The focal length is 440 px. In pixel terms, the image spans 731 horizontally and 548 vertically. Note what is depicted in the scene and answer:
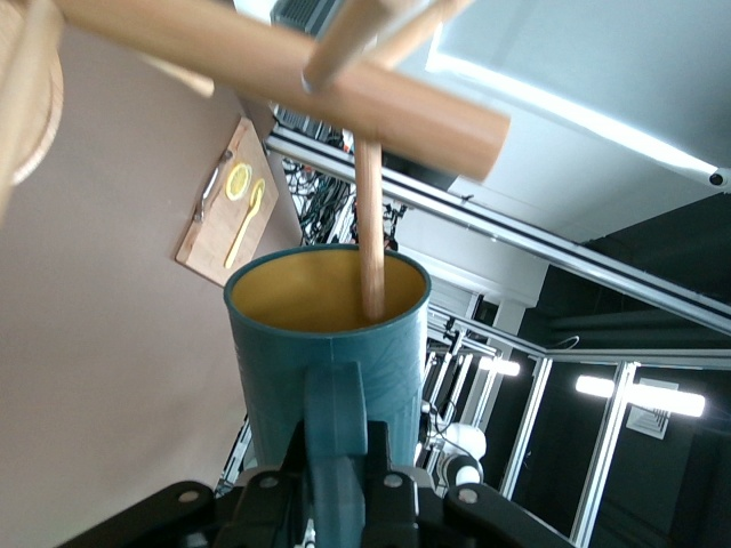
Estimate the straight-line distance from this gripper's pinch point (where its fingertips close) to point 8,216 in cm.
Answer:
32.4

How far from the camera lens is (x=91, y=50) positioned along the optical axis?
13.55 inches

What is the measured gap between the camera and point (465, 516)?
102mm

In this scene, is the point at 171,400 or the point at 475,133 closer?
the point at 475,133

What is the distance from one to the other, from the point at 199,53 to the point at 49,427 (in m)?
0.510

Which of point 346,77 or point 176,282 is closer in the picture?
point 346,77

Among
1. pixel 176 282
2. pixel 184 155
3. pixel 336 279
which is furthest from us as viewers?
pixel 176 282

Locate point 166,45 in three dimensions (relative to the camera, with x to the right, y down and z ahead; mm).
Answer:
(-66, -76, 143)

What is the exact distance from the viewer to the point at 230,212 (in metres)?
0.730

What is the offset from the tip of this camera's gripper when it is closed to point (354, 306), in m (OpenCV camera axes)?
(0.004, -0.050, 0.033)

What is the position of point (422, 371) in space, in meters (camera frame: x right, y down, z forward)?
(0.021, 0.037, 0.178)

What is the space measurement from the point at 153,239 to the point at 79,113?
214 mm

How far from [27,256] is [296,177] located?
81.9 centimetres

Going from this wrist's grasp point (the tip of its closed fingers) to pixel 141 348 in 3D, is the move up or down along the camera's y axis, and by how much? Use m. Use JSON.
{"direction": "down", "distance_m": 0.039}

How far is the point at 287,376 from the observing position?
147mm

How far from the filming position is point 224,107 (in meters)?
0.603

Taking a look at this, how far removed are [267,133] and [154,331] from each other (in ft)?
1.248

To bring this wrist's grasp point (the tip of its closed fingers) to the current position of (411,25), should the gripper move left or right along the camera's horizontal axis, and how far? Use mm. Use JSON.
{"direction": "right", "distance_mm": 26}

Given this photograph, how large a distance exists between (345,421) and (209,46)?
124 mm

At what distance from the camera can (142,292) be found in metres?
0.575

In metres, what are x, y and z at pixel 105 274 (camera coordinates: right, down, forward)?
(-0.286, -0.005, 0.477)

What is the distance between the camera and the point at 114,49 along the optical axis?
0.367m

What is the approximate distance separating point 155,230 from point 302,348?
0.480 metres

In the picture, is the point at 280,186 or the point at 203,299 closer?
the point at 203,299

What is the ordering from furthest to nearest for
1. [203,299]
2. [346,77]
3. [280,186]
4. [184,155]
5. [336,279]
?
[280,186]
[203,299]
[184,155]
[336,279]
[346,77]

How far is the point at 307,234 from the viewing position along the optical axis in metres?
1.637

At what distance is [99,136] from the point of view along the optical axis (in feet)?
1.273
